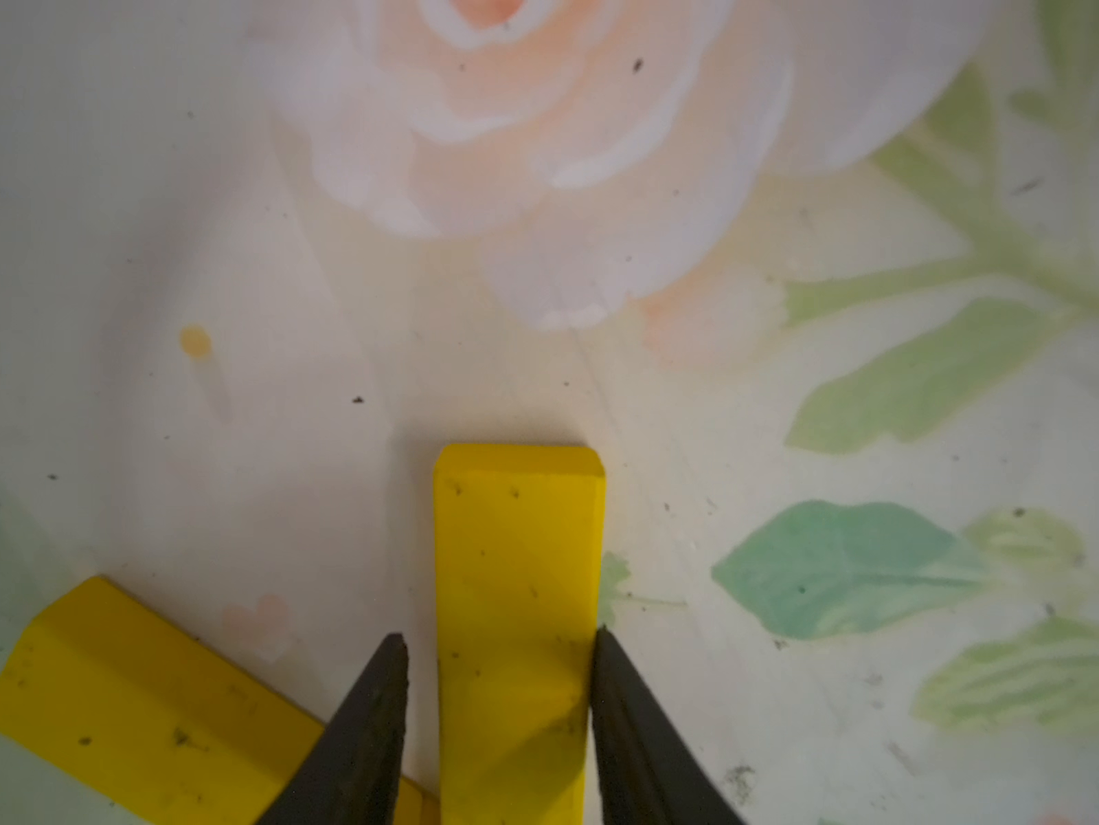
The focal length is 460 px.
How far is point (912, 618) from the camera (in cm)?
9.9
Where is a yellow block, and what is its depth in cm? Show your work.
Location: (519, 500)
Endpoints: (437, 634), (594, 634)
Apparent span = 594 − 437 = 157 px
Actual span ≈ 2.9 cm
Depth = focal length × actual span / apparent span = 460 × 2.9 / 157 = 8.5 cm
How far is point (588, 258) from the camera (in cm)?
8.6
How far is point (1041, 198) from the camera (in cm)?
8.0
